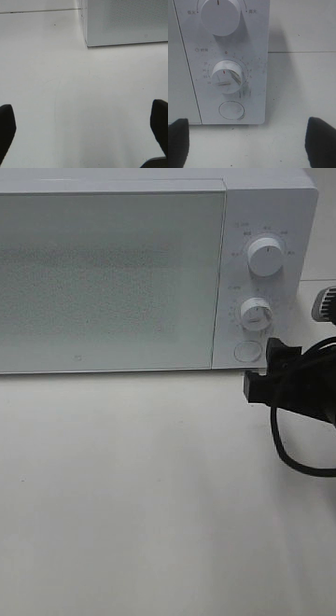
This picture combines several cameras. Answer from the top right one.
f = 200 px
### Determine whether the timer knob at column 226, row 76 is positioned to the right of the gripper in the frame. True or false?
False.

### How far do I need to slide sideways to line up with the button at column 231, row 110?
Left by 2.0 centimetres.

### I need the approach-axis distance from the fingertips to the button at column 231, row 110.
Around 14.6 centimetres.

